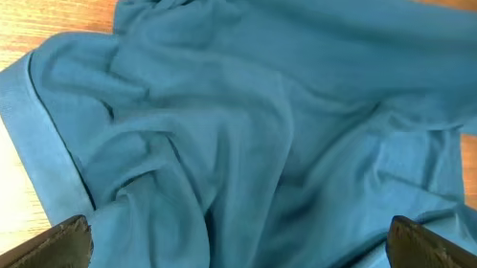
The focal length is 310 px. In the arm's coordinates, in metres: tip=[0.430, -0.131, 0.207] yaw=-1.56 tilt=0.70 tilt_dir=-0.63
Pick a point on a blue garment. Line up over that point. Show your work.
Blue garment: pixel (242, 126)
Going straight down, the gripper lands at: (140, 178)
Gap right in the picture ≈ 0.097 m
Gap up in the picture ≈ 0.047 m
Picture right, in the arm's axes = (cos(yaw), sin(yaw)) = (cos(-1.56), sin(-1.56)) = (0.011, -1.000)
Picture up, in the arm's axes = (-sin(yaw), cos(yaw)) = (1.000, 0.011)
Move = gap right * picture right + gap up * picture up = 0.097 * (0.011, -1.000) + 0.047 * (1.000, 0.011) = (0.048, -0.096) m
Goal = tip + move = (0.430, -0.131) + (0.048, -0.096) = (0.478, -0.227) m
Length of the move = sqrt(0.048^2 + (-0.096)^2) = 0.107 m
Already lined up (within 0.02 m)? 0.107 >= 0.02, so no
